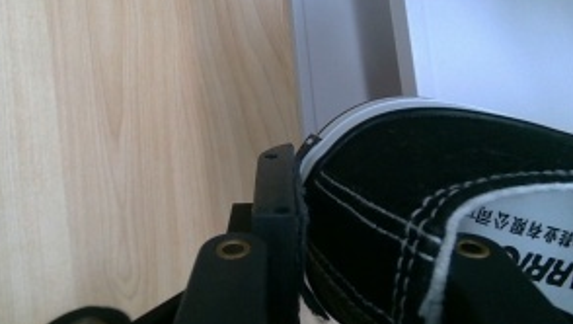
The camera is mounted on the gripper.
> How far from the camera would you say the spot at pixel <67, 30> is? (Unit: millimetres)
316 millimetres
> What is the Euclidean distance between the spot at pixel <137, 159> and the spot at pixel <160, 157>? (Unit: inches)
0.7 inches
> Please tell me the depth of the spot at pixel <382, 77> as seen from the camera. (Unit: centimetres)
38.1 centimetres
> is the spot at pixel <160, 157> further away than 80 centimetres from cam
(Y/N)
N
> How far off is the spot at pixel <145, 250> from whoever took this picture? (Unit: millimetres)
323 millimetres
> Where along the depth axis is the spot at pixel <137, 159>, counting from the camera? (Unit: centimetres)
32.5 centimetres
